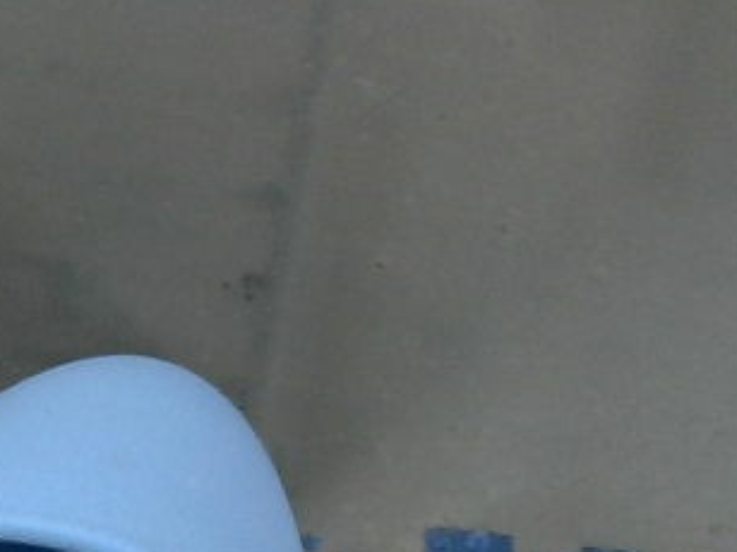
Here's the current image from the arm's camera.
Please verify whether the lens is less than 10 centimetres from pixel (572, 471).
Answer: no
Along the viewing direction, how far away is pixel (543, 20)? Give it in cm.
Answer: 23.0 centimetres
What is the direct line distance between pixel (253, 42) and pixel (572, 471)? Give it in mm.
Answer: 115 millimetres
